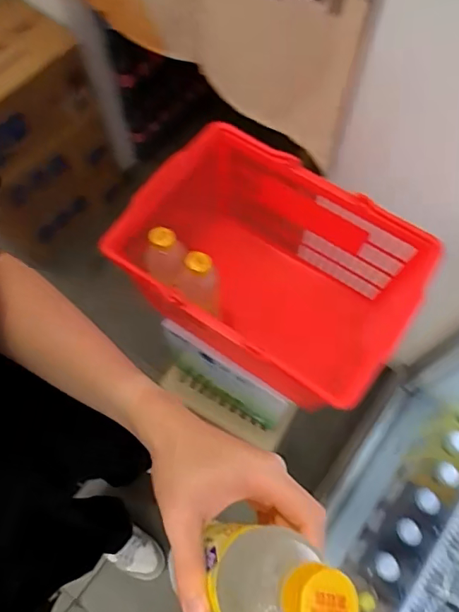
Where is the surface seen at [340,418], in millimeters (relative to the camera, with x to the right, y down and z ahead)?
(379, 384, 1659)

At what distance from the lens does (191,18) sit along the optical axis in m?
0.964

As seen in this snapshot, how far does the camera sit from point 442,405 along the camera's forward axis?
1.213m

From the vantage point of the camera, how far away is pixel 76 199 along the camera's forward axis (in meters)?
1.577

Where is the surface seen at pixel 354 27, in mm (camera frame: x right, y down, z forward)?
(202, -449, 785)

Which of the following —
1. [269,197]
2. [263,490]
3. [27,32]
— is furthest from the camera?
[27,32]

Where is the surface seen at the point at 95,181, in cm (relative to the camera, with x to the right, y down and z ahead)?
(-44.8, -41.7, 163.0)

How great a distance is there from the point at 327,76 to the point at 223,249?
1.244ft

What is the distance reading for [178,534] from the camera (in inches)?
11.60

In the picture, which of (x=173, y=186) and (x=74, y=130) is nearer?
(x=173, y=186)

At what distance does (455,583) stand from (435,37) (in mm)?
959

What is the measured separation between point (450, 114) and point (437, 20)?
0.633 feet

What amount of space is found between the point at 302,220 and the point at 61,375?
53.6 centimetres

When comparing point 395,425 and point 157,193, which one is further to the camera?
point 395,425

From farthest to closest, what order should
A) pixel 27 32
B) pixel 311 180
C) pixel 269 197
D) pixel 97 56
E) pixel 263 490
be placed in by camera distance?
1. pixel 97 56
2. pixel 27 32
3. pixel 269 197
4. pixel 311 180
5. pixel 263 490

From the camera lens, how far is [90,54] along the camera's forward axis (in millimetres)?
1334

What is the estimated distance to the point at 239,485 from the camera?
0.313 metres

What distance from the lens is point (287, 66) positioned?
931 mm

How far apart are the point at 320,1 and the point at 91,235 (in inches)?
42.52

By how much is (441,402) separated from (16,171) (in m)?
1.266

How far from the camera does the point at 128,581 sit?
4.403ft

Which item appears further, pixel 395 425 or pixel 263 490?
pixel 395 425

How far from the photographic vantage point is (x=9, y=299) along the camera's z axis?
1.287 ft
